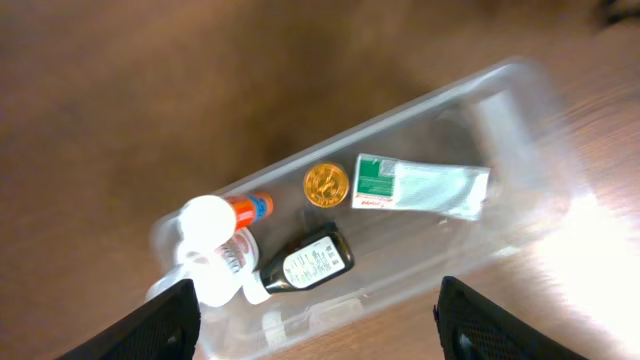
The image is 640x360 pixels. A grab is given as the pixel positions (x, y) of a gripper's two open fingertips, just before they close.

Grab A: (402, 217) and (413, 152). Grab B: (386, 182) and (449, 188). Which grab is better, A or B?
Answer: A

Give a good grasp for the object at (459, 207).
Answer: [[412, 216], [423, 153]]

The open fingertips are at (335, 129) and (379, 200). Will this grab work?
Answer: No

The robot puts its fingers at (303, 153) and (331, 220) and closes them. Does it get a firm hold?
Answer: Yes

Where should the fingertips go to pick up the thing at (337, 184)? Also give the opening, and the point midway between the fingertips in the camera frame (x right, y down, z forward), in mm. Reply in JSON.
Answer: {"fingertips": [[315, 221], [337, 144]], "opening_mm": 79, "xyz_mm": [6, 3, 322]}

